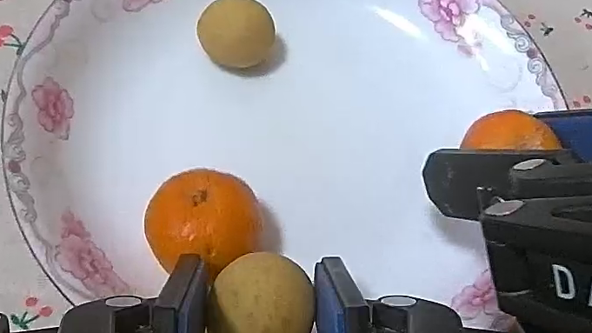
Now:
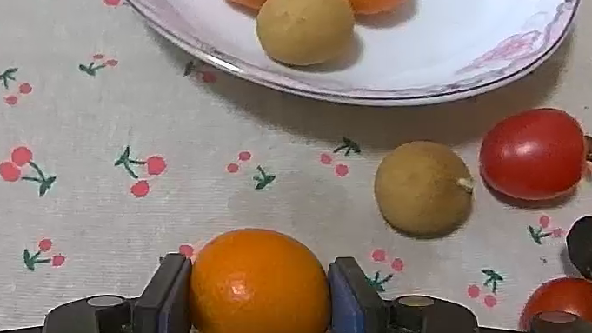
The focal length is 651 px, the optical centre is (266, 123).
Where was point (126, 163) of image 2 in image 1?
out of view
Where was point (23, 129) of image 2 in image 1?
out of view
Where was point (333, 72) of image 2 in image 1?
hidden
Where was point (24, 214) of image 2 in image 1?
out of view
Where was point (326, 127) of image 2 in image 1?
out of view
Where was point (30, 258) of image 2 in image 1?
out of view
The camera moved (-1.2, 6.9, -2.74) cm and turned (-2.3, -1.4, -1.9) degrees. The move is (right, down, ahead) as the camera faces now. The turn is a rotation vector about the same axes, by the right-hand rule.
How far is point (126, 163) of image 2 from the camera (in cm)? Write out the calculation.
In image 1: out of view, so can't triangulate
Estimated depth ~ 20.0 cm
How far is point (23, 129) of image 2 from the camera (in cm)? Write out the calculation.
In image 1: out of view, so can't triangulate
Estimated depth ~ 20.2 cm
